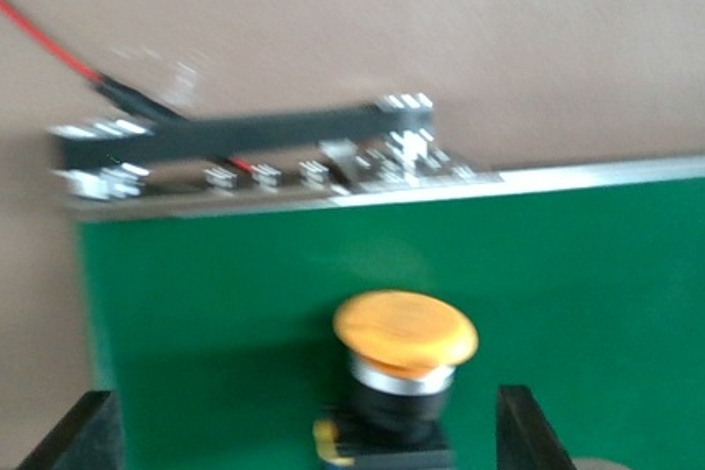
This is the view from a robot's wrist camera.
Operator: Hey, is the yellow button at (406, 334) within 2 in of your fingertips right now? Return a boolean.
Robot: true
